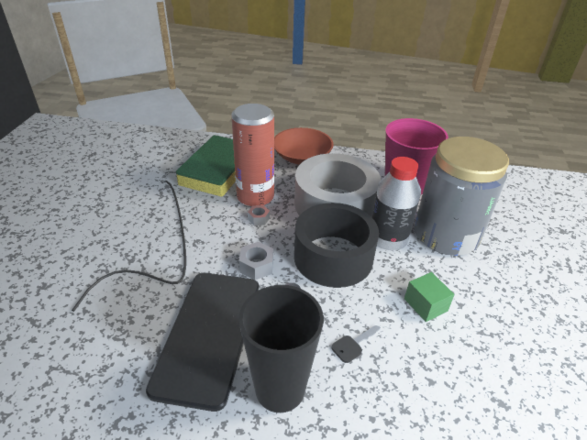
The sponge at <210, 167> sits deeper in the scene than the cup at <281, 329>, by 25.0 cm.
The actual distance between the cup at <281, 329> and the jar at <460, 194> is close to 25.4 cm.
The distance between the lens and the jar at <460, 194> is 50.4 cm.
